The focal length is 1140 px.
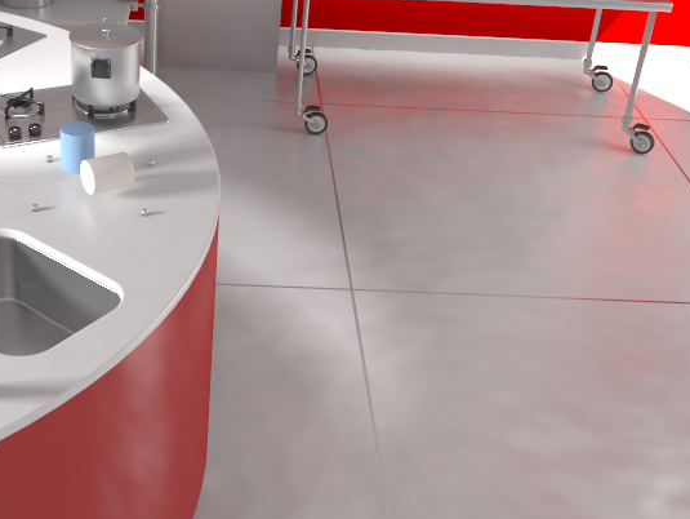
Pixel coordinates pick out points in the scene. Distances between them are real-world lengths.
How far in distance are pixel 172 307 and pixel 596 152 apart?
3163 mm

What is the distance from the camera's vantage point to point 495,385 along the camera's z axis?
3.61 meters

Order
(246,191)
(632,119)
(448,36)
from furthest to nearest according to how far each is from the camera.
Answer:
(448,36) > (632,119) > (246,191)

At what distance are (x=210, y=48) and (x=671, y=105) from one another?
2.21 m

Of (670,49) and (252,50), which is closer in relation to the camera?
(252,50)

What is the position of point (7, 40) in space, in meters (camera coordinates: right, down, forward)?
(-1.00, -0.65, 3.29)

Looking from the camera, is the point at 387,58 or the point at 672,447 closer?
the point at 672,447

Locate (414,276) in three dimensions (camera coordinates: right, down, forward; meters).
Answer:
(0.24, 0.06, 4.07)

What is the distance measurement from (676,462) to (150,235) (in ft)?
5.77

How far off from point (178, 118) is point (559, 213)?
6.70 feet

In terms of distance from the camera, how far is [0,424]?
193 cm

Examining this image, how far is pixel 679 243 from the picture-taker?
446 cm

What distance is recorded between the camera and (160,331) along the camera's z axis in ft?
7.42

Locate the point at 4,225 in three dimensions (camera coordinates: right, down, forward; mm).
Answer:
(-745, -73, 2452)

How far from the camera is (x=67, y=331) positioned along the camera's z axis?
246 centimetres

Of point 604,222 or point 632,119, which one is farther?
point 632,119

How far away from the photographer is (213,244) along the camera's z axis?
256cm

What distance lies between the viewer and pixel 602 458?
3.38m

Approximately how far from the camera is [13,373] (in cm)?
204

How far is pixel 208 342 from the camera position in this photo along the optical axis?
106 inches

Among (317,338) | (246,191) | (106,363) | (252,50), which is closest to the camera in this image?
(106,363)

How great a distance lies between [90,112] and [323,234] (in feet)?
4.87

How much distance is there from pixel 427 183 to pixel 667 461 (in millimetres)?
1647
